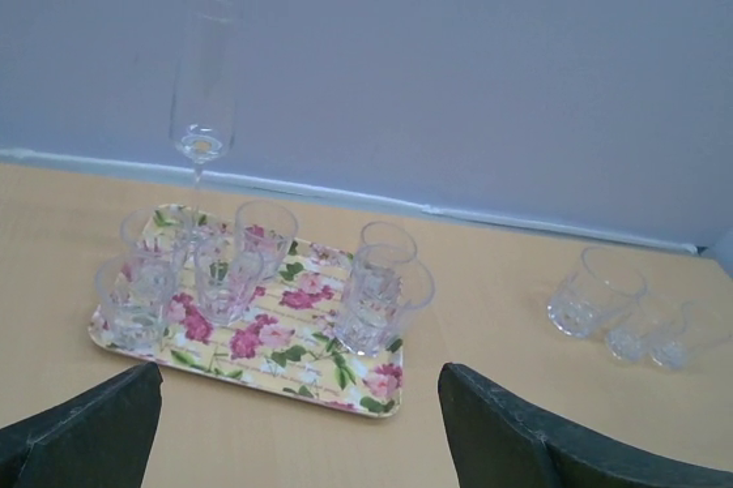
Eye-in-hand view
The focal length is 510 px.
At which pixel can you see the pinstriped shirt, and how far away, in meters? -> I don't see any pinstriped shirt in this image.
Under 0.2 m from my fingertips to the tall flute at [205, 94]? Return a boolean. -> false
